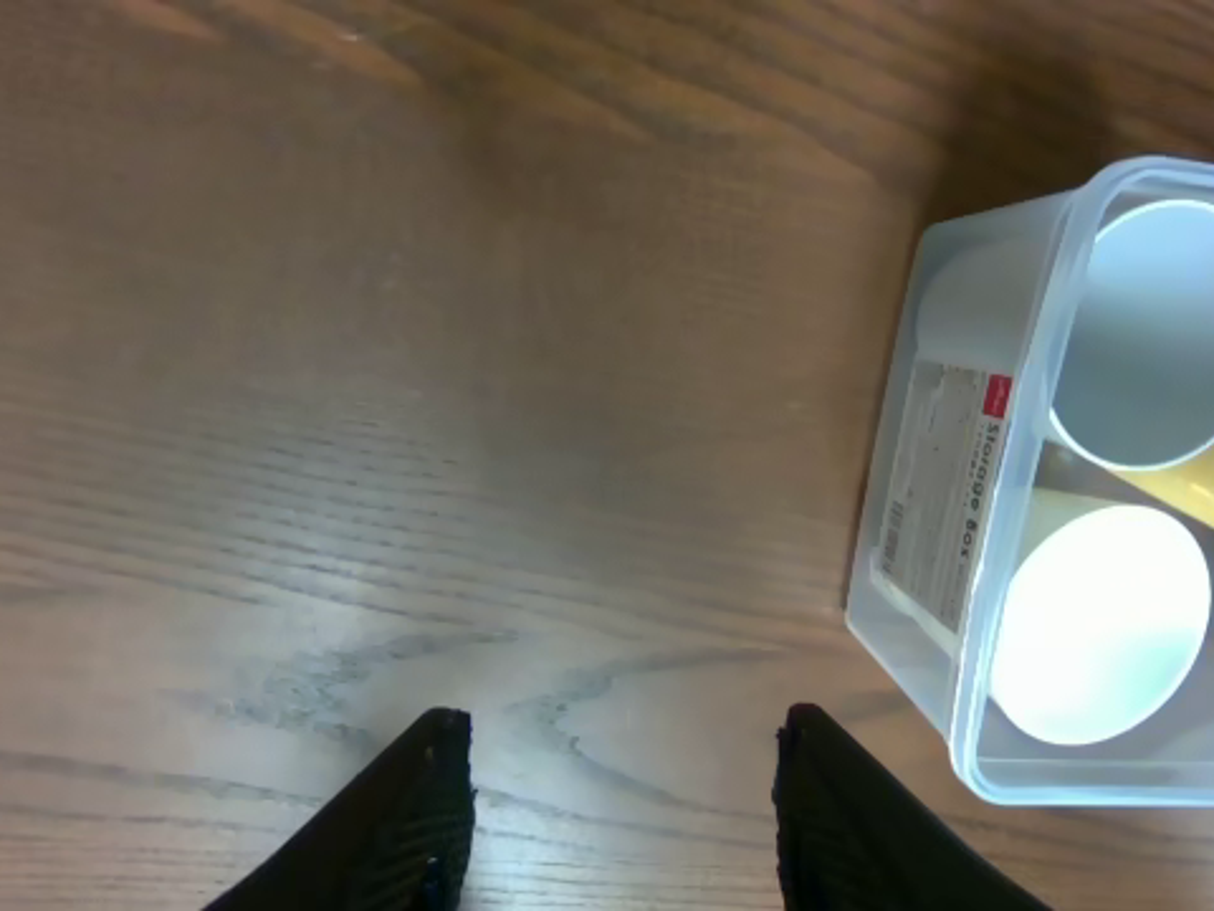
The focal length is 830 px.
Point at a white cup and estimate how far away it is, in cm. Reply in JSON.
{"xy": [1109, 598], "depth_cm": 24.6}
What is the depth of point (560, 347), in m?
0.286
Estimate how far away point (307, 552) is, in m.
0.284
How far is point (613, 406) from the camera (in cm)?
29.4
